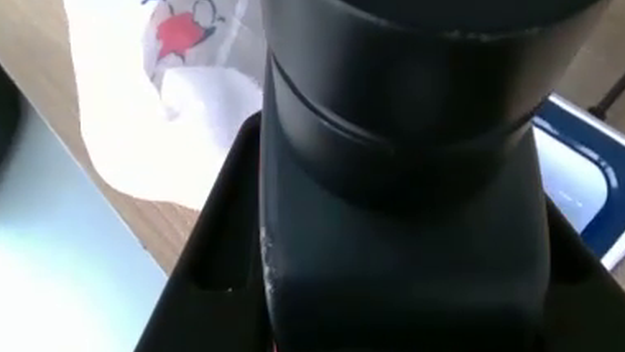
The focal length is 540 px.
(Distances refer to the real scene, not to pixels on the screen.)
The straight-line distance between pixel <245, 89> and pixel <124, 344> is 1162 millimetres.
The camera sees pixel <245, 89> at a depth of 362 millimetres.
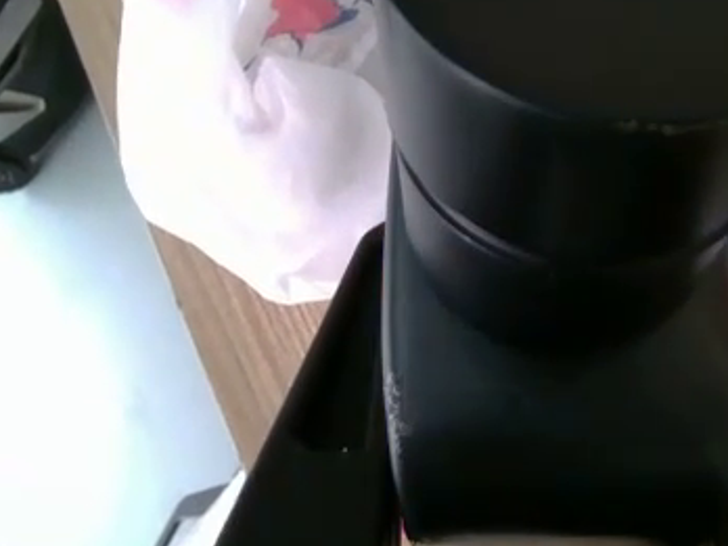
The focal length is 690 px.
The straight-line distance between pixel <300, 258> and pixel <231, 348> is 106 millimetres.
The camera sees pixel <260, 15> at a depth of 334 millimetres.
